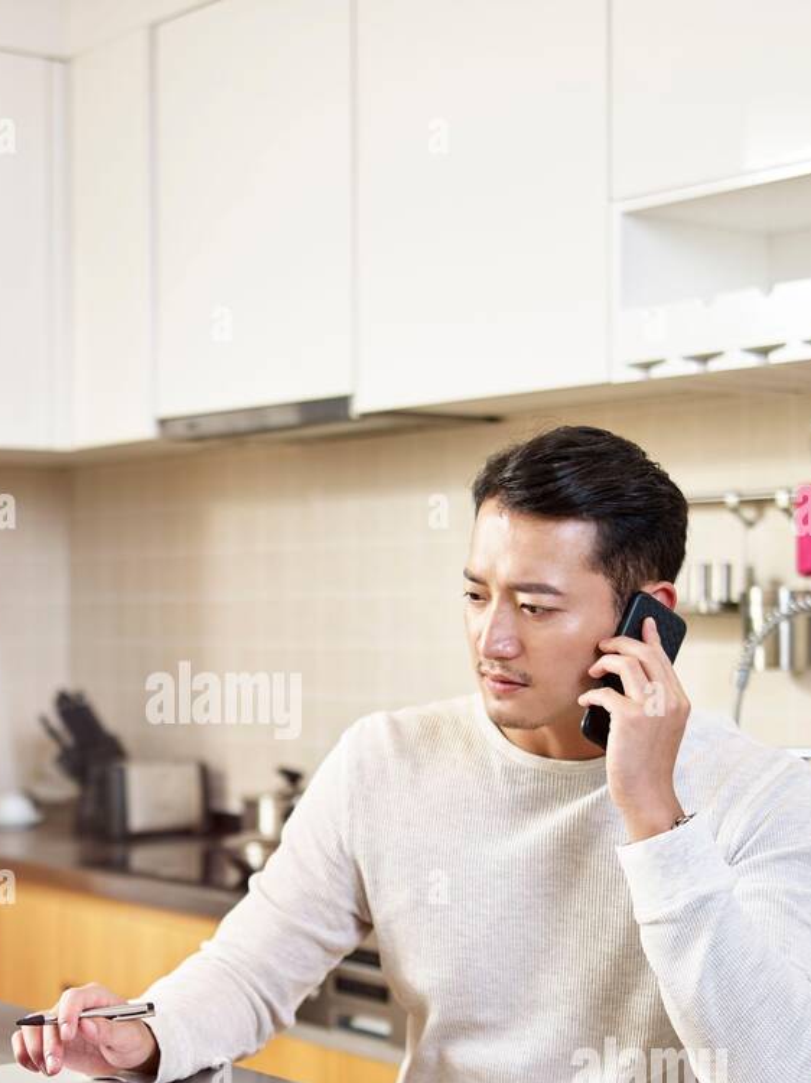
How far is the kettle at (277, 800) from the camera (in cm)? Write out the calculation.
Opposite edges: (291, 766), (255, 838)
Physical span ≈ 15.1 cm
Span in pixels = √((291 − 255)² + (838 − 766)²) = 80 px
Focal length ≈ 1940 px
Distance from the camera = focal length × physical span / span in pixels = 1940 × 15.1 / 80 = 366.2 cm
